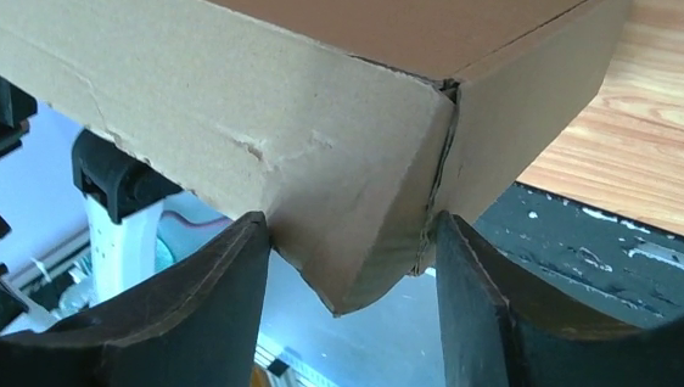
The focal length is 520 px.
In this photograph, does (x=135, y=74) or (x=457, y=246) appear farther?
(x=135, y=74)

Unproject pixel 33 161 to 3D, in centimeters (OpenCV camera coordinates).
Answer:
(-43.2, -4.5, 72.9)

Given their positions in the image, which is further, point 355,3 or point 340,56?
point 355,3

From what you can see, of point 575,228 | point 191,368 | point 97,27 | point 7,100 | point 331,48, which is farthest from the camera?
point 575,228

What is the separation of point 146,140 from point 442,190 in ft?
0.331

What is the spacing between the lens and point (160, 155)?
17.2 centimetres

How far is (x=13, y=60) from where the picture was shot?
0.710 ft

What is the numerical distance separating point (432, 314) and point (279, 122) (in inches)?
15.77

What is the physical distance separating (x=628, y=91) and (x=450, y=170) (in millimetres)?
191

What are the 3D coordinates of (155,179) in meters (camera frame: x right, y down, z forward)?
(-0.168, -0.013, 0.470)

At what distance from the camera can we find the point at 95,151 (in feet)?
1.488

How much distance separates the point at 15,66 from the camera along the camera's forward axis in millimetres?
216

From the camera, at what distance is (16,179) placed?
2.364 feet

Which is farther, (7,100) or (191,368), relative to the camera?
(7,100)

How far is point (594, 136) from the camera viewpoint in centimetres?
29.9

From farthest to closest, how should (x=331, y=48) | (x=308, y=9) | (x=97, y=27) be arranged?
(x=97, y=27) → (x=308, y=9) → (x=331, y=48)

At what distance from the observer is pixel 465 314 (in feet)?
0.322

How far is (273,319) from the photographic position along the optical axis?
0.790 meters

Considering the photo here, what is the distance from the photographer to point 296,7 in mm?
160

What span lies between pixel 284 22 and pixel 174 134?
5.2 cm

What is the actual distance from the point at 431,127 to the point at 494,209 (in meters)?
0.274

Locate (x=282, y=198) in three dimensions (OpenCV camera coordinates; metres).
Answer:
(-0.016, 0.001, 0.143)

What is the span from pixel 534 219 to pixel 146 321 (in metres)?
0.329
